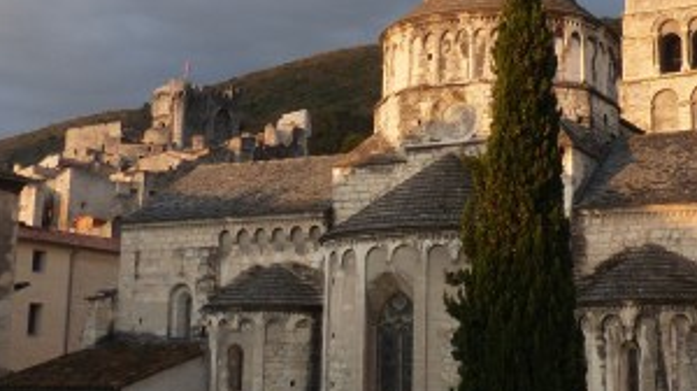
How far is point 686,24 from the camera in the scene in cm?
4386

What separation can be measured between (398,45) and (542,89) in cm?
871

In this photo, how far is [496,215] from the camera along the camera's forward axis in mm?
17790

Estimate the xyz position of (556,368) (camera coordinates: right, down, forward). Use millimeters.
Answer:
(3547, 2956, 17062)

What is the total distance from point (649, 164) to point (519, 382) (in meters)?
8.83

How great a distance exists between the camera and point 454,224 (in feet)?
70.9

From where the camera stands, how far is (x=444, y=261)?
21710 millimetres

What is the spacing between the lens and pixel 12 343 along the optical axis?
130 ft

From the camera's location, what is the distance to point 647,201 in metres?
22.3

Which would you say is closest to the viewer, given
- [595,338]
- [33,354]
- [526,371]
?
[526,371]

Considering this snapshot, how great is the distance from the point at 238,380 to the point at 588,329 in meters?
9.89

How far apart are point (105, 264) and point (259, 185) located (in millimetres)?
14586

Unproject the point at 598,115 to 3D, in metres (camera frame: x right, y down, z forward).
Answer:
(6.59, -2.11, 26.09)

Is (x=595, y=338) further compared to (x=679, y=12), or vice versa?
(x=679, y=12)

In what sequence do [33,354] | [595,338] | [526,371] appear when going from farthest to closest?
1. [33,354]
2. [595,338]
3. [526,371]

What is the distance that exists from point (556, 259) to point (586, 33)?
1001 centimetres

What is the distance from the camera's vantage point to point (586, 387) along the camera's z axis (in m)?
18.6

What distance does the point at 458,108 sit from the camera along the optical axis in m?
25.2

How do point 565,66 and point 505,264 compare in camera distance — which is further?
point 565,66

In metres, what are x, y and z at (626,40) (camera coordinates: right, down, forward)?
(12.84, -7.15, 45.50)

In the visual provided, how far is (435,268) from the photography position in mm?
21788

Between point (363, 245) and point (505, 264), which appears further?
point (363, 245)

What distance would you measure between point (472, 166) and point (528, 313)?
10.5 feet
